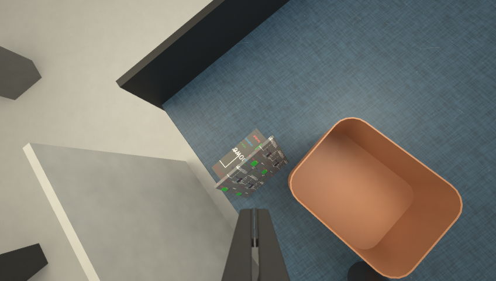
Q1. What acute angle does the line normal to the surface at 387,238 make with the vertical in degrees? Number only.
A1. 90

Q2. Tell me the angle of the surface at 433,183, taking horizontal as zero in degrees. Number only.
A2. 90

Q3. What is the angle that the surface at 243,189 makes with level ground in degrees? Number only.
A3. 74

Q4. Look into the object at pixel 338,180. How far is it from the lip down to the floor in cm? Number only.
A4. 13.9

